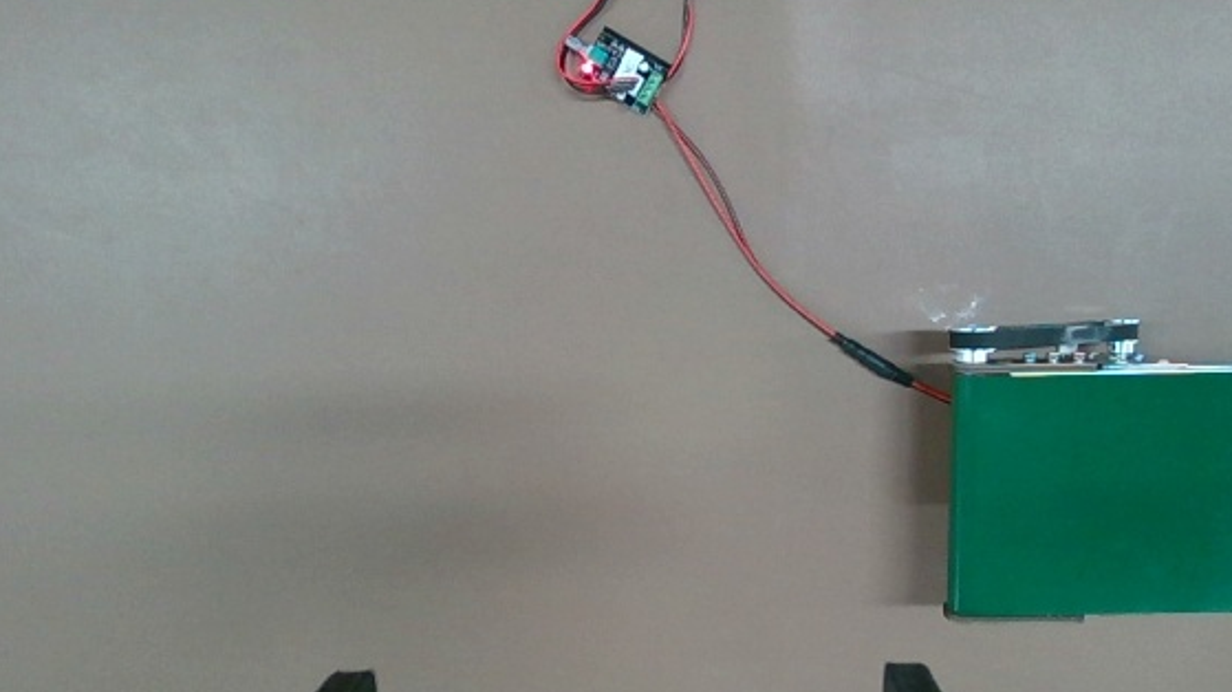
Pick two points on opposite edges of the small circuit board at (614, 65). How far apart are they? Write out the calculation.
True size ≈ 4.9 cm
Edge pixels: (589, 50), (657, 90)
Apparent size = √((657 − 589)² + (90 − 50)²) = 79 px
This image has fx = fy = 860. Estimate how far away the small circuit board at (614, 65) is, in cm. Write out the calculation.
Distance = focal length × true size / apparent size = 860 × 4.9 / 79 = 53.3 cm
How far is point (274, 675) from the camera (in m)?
0.61
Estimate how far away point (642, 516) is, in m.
0.58
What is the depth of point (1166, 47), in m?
0.53
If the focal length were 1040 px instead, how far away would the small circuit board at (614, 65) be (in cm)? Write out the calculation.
Distance = focal length × true size / apparent size = 1040 × 4.9 / 79 = 64.5 cm
